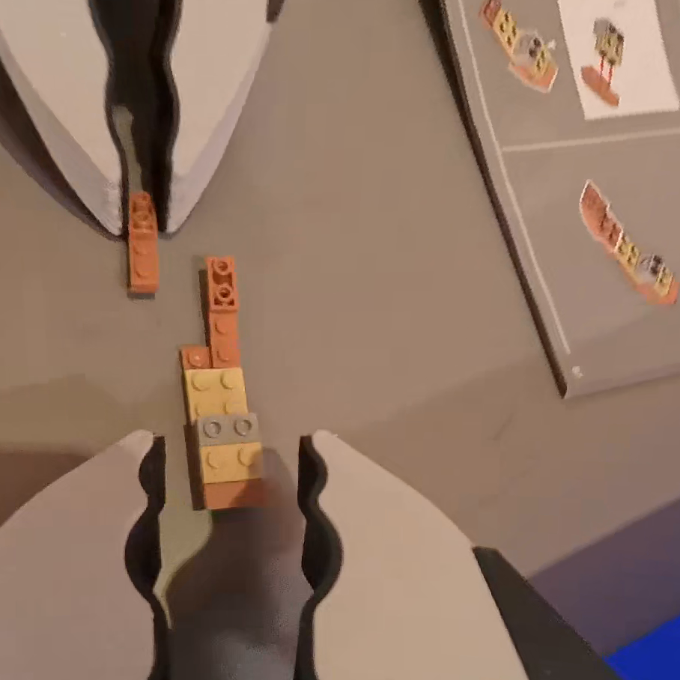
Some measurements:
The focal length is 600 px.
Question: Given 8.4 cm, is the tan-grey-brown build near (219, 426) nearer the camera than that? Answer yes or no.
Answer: No

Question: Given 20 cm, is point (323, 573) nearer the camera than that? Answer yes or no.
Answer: Yes

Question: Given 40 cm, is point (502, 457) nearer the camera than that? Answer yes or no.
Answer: Yes

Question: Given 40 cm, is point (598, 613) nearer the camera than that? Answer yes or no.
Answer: Yes

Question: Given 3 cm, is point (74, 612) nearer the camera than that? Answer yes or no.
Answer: No

